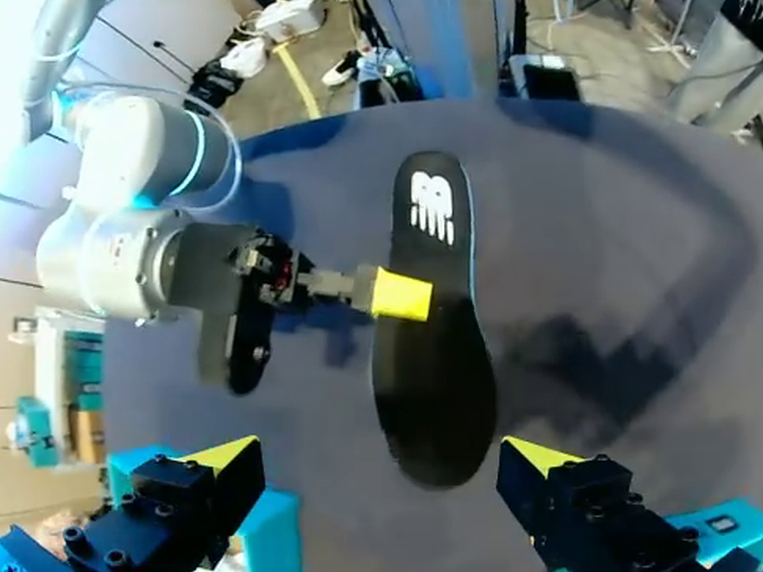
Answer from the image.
gripper aperture needed for the insole @ (432, 324)?
=> 66 mm
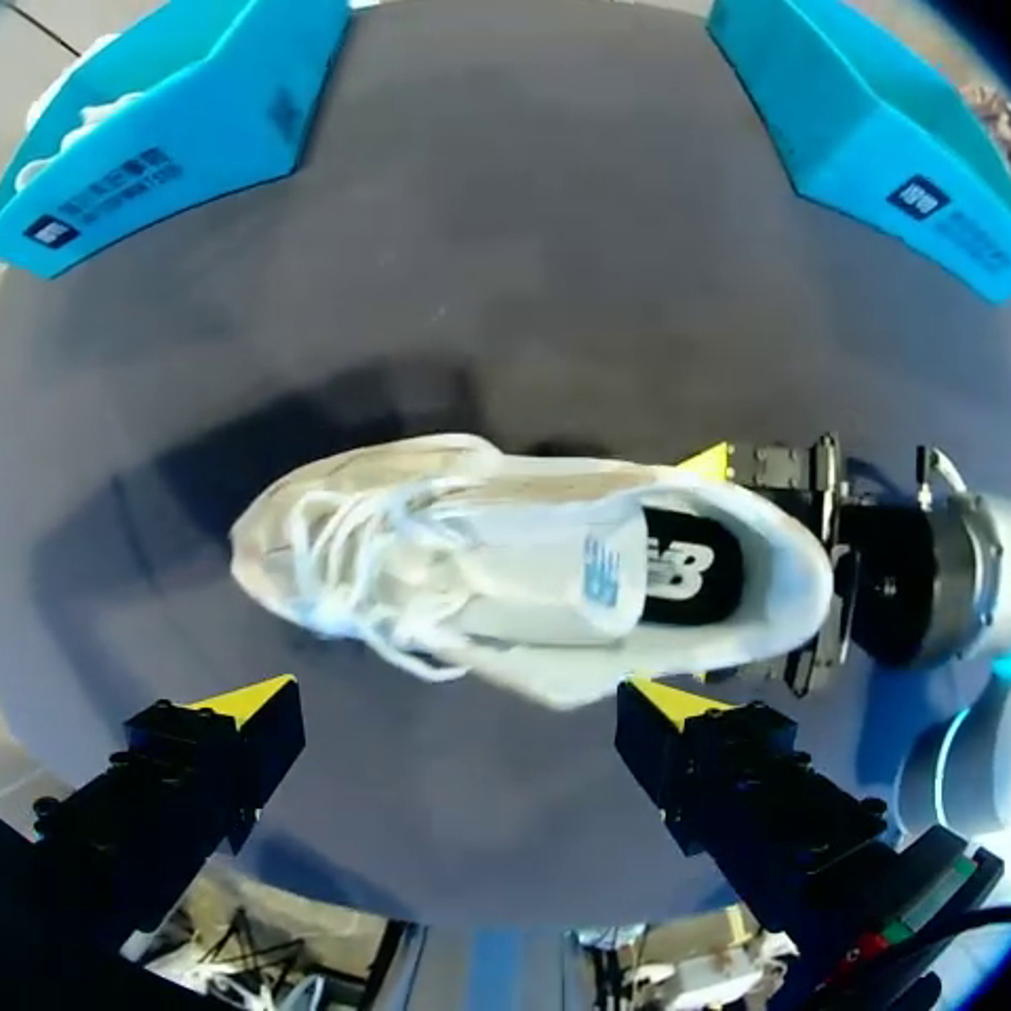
gripper aperture needed for the shoe @ (519, 571)?
=> 91 mm
